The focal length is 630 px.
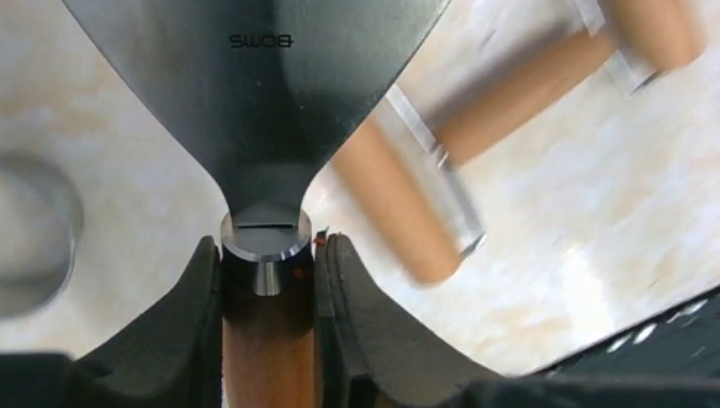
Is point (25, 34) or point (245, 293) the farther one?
point (25, 34)

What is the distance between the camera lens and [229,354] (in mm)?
136

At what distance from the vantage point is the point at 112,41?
9.7 centimetres

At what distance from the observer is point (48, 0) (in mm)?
251

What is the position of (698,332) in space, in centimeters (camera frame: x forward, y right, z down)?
(41.4, 20.4, 7.7)

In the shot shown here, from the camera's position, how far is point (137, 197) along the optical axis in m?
0.29

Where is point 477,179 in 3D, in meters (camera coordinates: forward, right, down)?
(0.338, 0.059, -0.013)

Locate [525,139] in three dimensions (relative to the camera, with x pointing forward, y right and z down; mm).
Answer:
(336, 84, -34)

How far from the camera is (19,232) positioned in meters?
0.28

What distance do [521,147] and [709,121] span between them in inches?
4.24

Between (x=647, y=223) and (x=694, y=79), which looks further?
(x=647, y=223)

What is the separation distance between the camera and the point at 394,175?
0.963 feet

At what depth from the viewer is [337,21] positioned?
0.10 meters

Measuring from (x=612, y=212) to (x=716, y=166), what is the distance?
63 millimetres

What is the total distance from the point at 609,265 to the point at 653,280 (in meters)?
0.03

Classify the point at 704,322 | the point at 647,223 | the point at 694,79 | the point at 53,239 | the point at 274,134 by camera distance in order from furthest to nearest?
1. the point at 704,322
2. the point at 647,223
3. the point at 694,79
4. the point at 53,239
5. the point at 274,134

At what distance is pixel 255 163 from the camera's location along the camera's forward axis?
11.2 centimetres

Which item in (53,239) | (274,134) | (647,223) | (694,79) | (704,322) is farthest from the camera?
(704,322)

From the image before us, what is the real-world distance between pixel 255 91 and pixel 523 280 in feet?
0.96

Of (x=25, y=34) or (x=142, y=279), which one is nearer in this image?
(x=25, y=34)

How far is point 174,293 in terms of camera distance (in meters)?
0.11

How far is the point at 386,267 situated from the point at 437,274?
0.04 m

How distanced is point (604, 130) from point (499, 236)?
3.05 inches
